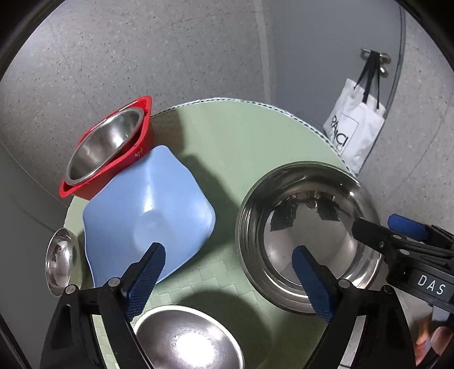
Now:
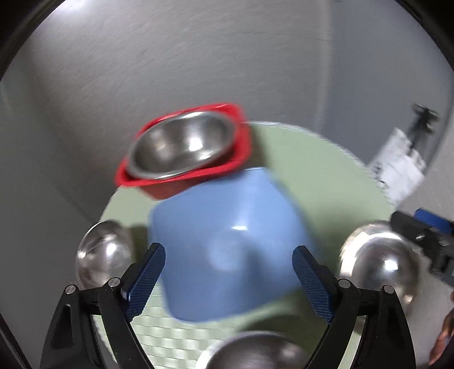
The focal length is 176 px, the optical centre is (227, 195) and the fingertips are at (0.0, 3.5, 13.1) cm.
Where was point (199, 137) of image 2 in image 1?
[120, 135]
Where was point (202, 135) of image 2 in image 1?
[122, 132]
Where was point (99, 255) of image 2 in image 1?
[60, 262]
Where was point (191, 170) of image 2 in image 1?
[101, 168]
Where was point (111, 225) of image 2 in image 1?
[63, 233]
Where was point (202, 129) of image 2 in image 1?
[121, 127]
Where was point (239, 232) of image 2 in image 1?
[155, 212]
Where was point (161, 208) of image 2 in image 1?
[88, 208]
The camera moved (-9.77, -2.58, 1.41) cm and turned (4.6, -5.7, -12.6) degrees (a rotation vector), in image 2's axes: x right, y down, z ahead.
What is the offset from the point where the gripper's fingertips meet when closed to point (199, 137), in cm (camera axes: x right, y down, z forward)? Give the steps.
Same point in image 1: (120, 135)
Lens distortion: too large to triangulate
Depth ≈ 34.3 cm
Right of the camera ≈ -5.6 cm
Down from the camera ≈ -11.8 cm
Offset = (right, down, depth) - fingertips = (-5.6, -11.8, 34.3) - (0.0, 3.5, 13.1) = (-5.6, -15.3, 21.2) cm
Between the fingers? no
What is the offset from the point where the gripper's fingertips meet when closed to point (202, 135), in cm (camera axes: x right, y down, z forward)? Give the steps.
Same point in image 1: (122, 132)
Lens distortion: too large to triangulate
Depth ≈ 33.8 cm
Right of the camera ≈ -5.0 cm
Down from the camera ≈ -12.2 cm
Offset = (right, down, depth) - fingertips = (-5.0, -12.2, 33.8) - (0.0, 3.5, 13.1) = (-5.0, -15.7, 20.7) cm
Between the fingers? no
